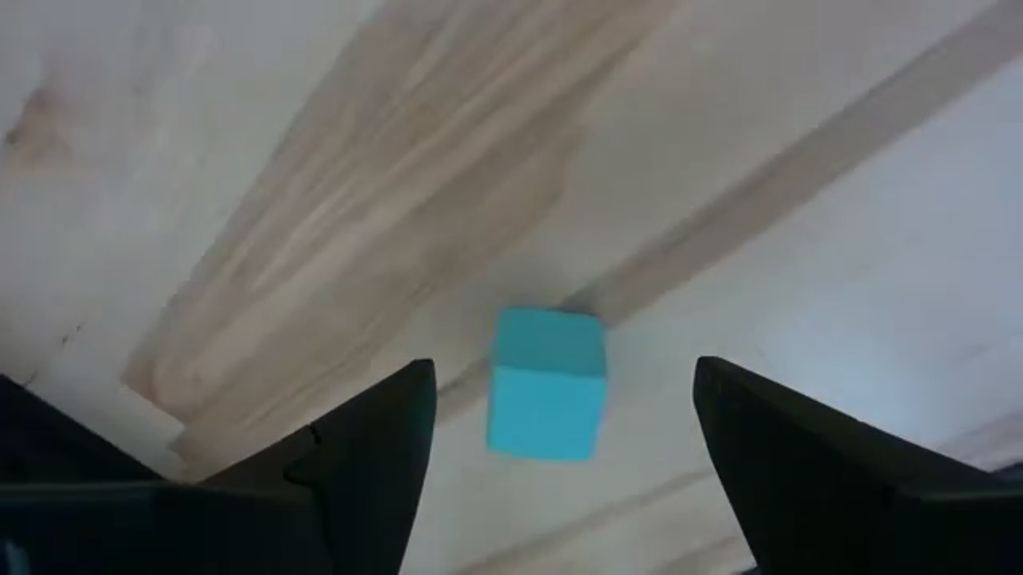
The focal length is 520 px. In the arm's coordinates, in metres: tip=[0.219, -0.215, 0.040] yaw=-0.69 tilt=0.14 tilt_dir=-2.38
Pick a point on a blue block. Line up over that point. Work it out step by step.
Blue block: at (547, 384)
Where the gripper would land: (554, 281)
Gap right in the picture ≈ -0.003 m
Gap up in the picture ≈ -0.015 m
Picture right, in the arm's axes = (cos(yaw), sin(yaw)) = (cos(-0.69), sin(-0.69)) = (0.771, -0.637)
Picture up, in the arm's axes = (-sin(yaw), cos(yaw)) = (0.637, 0.771)
Move = gap right × picture right + gap up × picture up = -0.003 × (0.771, -0.637) + (-0.015) × (0.637, 0.771) = (-0.012, -0.010) m
New position = tip + move = (0.219, -0.215) + (-0.012, -0.010) = (0.207, -0.225) m
Length of the move = √((-0.012)² + (-0.010)²) = 0.016 m
Lined up before the move (within 0.02 m)? 0.016 < 0.02, so yes
